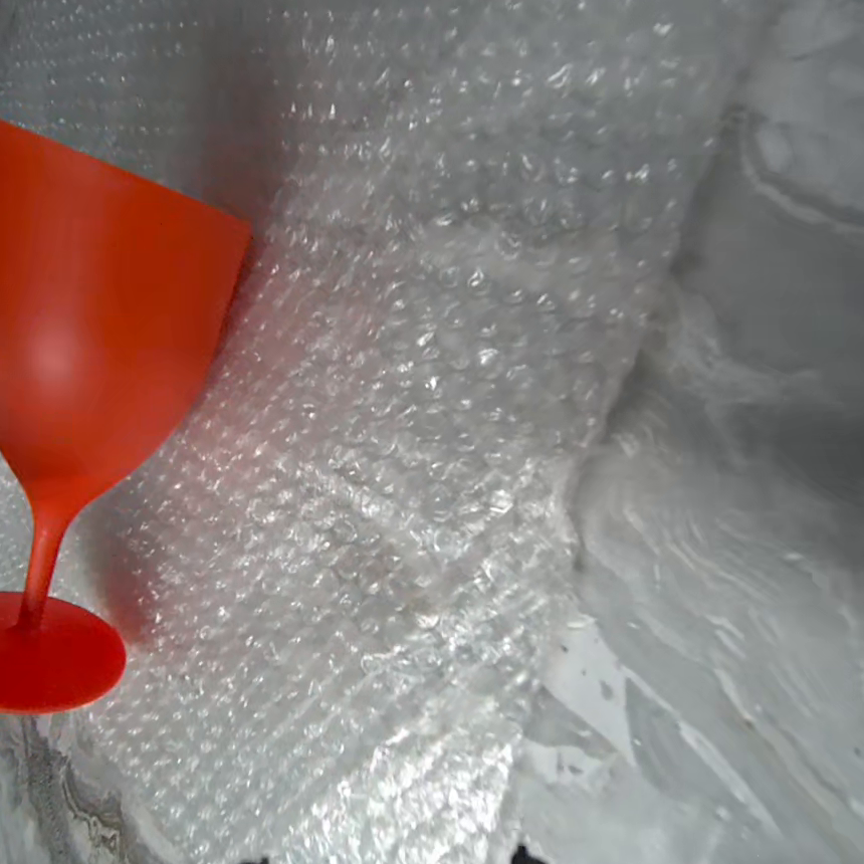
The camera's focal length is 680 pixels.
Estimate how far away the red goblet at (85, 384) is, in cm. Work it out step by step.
Physical span ~ 16.0 cm
Edge pixels: (43, 714), (114, 167)
Span in the image = sqrt((114 - 43)**2 + (714 - 167)**2) = 552 px
Depth = focal length * physical span / span in the image = 680 * 16.0 / 552 = 19.7 cm
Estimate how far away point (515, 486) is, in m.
0.172
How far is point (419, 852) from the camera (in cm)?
18.6
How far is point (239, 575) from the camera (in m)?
0.236
